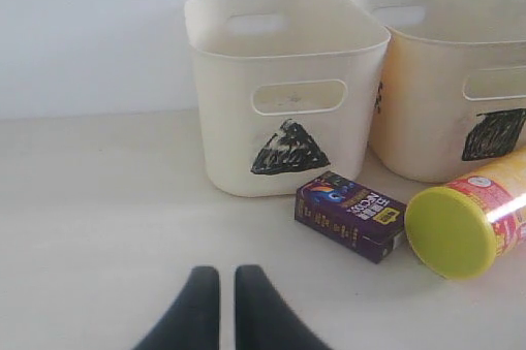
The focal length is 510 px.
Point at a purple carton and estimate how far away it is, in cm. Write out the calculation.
Pixel: (351, 214)
Endpoints: (299, 188), (399, 238)
Size in pixels = √((399 - 299)² + (238 - 188)²) = 112 px
Physical size ≈ 9.4 cm
Distance from the camera = focal length × physical size / size in pixels = 510 × 9.4 / 112 = 42.8 cm
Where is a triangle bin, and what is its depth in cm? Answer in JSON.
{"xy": [287, 94], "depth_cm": 46.8}
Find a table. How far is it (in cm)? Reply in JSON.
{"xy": [56, 228], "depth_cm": 45.3}
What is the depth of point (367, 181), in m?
0.504
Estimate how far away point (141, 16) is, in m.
0.611
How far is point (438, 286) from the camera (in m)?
0.377
